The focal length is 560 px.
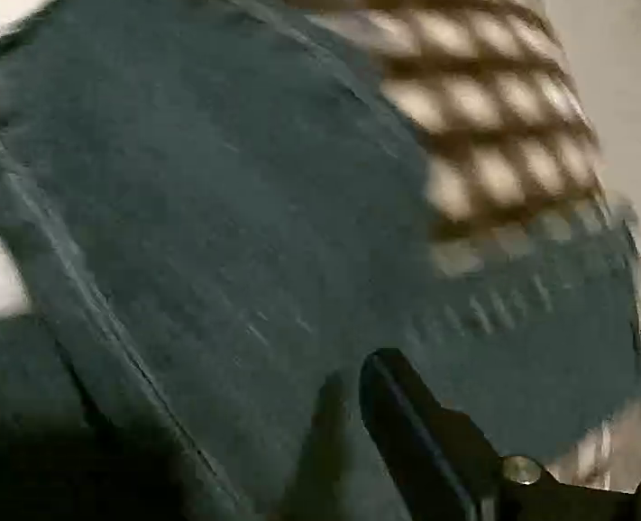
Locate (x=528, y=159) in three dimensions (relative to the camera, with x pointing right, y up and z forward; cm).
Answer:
(9.5, 4.1, 23.1)

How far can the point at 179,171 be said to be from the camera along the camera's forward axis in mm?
163

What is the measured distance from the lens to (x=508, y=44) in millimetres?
241

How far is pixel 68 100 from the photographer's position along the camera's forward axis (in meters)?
0.156

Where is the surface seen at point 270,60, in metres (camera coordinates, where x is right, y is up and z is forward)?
(-0.015, 0.069, 0.184)

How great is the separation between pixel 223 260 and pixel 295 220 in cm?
2.7

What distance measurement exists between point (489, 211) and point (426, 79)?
0.058 meters

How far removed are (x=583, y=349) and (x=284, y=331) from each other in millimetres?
152

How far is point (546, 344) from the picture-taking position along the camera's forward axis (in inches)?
8.70

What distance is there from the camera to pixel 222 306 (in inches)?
6.26

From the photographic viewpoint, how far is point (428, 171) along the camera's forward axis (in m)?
0.204

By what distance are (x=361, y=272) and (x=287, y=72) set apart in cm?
7.3

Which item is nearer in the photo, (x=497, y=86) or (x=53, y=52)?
(x=53, y=52)

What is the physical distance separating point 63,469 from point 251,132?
0.392 feet

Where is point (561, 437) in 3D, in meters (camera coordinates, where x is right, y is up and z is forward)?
(0.111, -0.078, 0.221)

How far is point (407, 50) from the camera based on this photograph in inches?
8.35

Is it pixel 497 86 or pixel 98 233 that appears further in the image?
pixel 497 86

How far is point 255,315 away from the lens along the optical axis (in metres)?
0.163

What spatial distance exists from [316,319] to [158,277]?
0.051 meters

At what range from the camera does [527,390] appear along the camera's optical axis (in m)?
0.212
